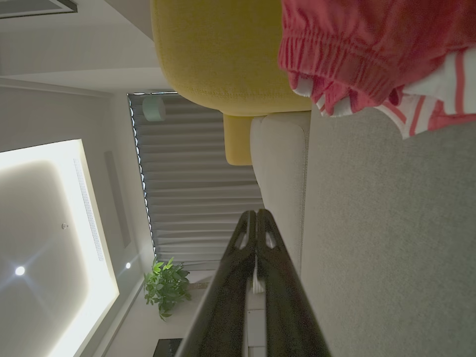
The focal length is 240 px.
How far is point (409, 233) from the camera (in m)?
0.17
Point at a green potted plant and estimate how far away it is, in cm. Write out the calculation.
Pixel: (165, 284)
Edges: (152, 268), (179, 302)
Span in pixels = √((179 − 152)² + (302 − 268)²) = 43 px
Actual span ≈ 65.1 cm
Depth = focal length × actual span ÷ span in pixels = 240 × 65.1 ÷ 43 = 363.3 cm
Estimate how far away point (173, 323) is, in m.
3.32
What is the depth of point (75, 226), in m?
2.70
